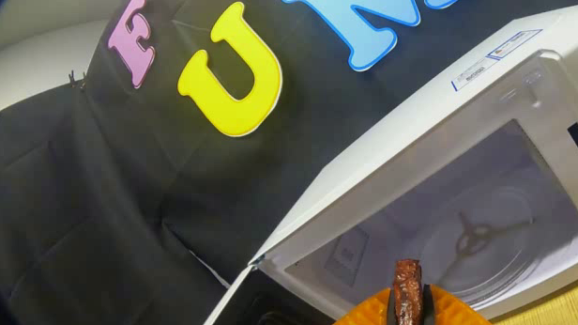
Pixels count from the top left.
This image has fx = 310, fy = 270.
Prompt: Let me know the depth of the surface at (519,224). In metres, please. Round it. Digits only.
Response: 0.26

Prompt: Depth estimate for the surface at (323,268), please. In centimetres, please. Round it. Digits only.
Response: 32

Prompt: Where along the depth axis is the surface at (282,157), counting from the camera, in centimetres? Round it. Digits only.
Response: 73

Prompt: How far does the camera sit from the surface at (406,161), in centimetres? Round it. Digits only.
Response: 17

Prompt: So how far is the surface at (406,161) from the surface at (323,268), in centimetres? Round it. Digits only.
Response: 20

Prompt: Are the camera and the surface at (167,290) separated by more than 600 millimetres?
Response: Yes.

